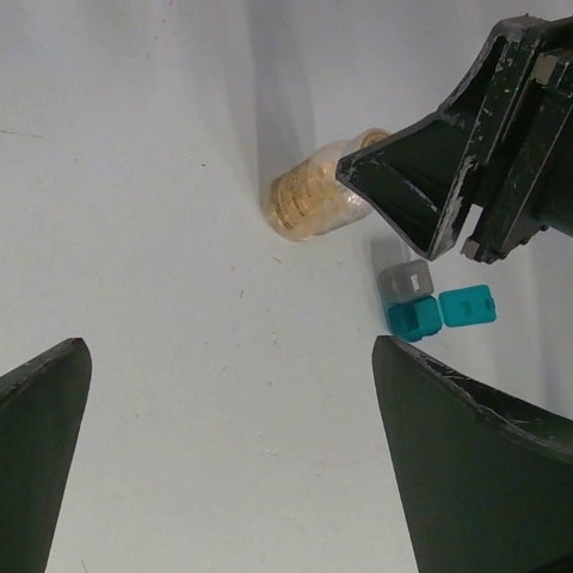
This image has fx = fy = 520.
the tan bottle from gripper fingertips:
18.4 cm
